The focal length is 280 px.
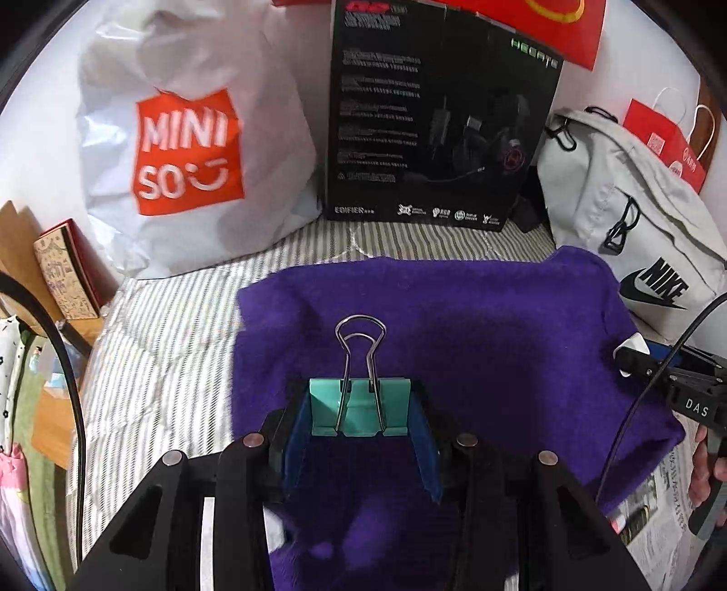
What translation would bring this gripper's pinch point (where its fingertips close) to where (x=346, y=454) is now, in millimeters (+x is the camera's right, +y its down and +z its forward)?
(-7, 44, 15)

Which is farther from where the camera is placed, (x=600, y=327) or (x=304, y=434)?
(x=600, y=327)

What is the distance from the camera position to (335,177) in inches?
9.33

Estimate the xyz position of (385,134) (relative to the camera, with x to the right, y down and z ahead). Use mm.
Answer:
(23, -156, 204)

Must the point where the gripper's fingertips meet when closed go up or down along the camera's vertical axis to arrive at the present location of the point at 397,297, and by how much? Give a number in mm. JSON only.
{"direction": "up", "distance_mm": 48}

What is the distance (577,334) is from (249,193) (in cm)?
30.4

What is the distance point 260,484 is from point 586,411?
23.6 cm

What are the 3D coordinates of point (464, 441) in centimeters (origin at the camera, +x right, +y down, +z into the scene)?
(3.1, 3.7, 7.2)

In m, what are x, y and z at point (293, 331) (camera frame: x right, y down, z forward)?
(-0.038, 0.009, 0.159)

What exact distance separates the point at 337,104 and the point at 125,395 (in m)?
0.29

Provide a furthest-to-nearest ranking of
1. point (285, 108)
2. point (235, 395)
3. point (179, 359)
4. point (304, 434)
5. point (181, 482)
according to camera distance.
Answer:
point (179, 359)
point (285, 108)
point (235, 395)
point (304, 434)
point (181, 482)

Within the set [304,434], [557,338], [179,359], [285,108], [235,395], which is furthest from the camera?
[557,338]

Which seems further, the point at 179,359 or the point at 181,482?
the point at 179,359

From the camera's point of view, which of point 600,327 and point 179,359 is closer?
point 179,359

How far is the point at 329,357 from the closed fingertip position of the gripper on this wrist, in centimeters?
4.9

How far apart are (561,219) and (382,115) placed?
0.798 feet

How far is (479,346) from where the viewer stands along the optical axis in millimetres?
194

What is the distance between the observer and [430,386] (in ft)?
0.57

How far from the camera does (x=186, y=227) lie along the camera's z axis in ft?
0.56

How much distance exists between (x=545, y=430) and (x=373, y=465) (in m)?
0.12

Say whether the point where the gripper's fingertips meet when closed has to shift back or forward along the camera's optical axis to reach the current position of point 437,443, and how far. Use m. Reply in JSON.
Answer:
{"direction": "back", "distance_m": 0.059}

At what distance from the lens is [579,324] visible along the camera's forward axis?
0.696 feet

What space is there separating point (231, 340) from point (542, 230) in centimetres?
39.9

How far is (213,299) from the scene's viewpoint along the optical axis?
8.37 inches

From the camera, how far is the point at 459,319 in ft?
0.67

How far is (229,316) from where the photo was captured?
205mm

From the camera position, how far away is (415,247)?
265 mm
